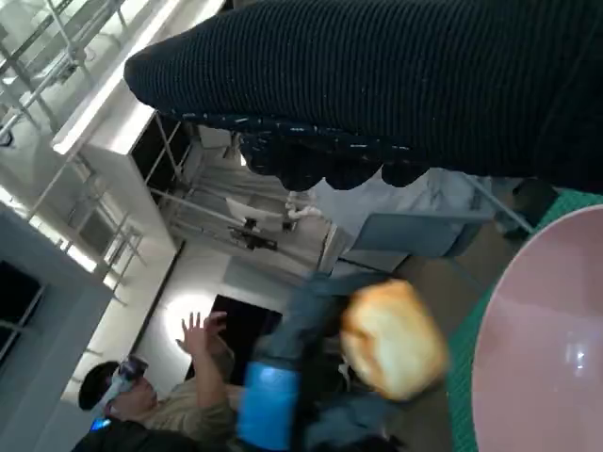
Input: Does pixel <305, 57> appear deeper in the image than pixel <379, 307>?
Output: No.
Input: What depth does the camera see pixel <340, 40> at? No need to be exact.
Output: Its depth is about 7 cm.
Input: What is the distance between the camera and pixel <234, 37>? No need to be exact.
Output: 8 cm, roughly.
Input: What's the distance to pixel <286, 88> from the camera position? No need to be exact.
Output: Somewhere near 8 cm.
